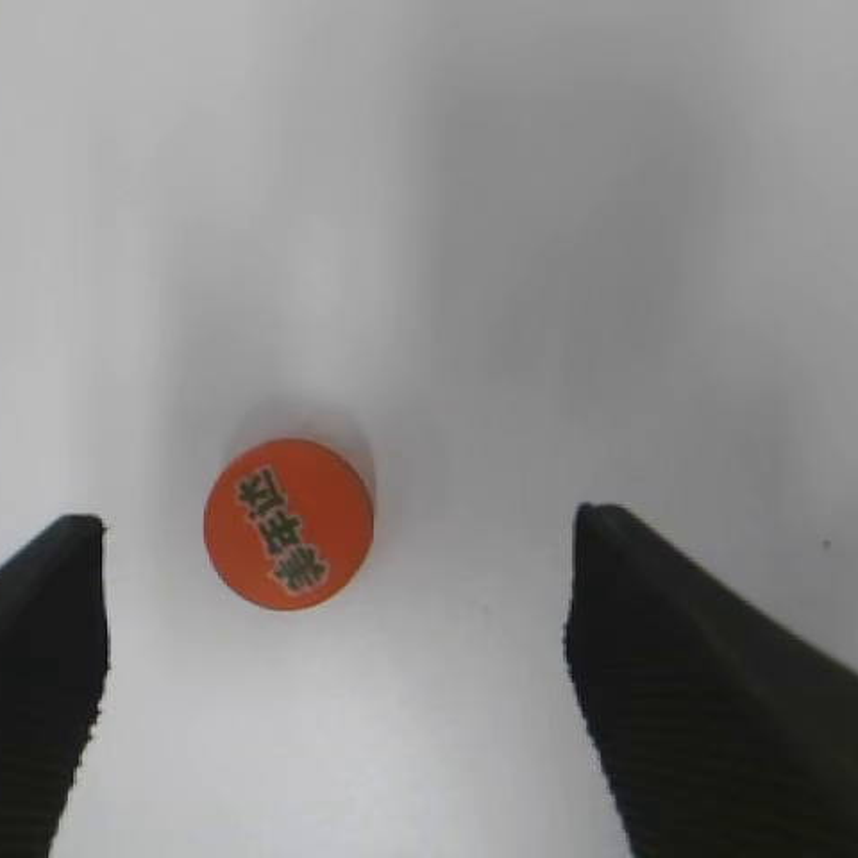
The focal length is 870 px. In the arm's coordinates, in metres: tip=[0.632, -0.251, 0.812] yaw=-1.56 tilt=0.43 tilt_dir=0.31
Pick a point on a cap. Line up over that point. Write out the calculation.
Cap: pixel (288, 522)
Spot straight below the gripper: (357, 547)
Offset right in the picture ≈ -0.011 m
Offset up in the picture ≈ 0.004 m
Picture right, in the arm's axes = (cos(yaw), sin(yaw)) = (cos(-1.56), sin(-1.56)) = (0.011, -1.000)
Picture up, in the arm's axes = (-sin(yaw), cos(yaw)) = (1.000, 0.011)
Move = offset right · picture right + offset up · picture up = -0.011 · (0.011, -1.000) + 0.004 · (1.000, 0.011) = (0.004, 0.011) m
Goal = tip + move = (0.632, -0.251) + (0.004, 0.011) = (0.636, -0.240) m
Length of the move = √(0.004² + 0.011²) = 0.012 m
Already lined up (within 0.02 m)? 0.012 < 0.02, so yes
